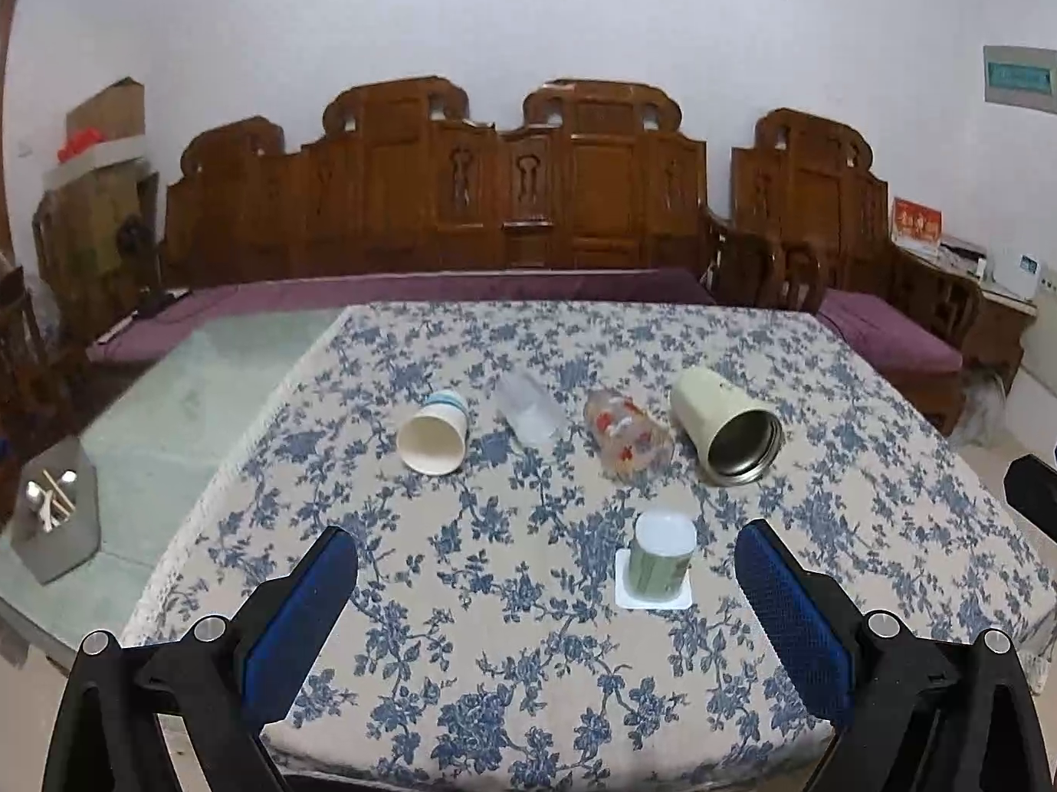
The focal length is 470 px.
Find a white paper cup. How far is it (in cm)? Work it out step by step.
Pixel: (431, 443)
Endpoints: (415, 413), (463, 459)
Span in pixels = sqrt((463 - 415)^2 + (459 - 413)^2) = 66 px
True span: about 6.6 cm
Distance = focal length * true span / span in pixels = 470 * 6.6 / 66 = 47.0 cm
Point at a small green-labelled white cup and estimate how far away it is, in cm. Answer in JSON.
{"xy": [664, 536], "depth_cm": 32.9}
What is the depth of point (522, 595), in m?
0.35
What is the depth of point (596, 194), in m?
1.44
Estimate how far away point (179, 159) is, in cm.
131.9
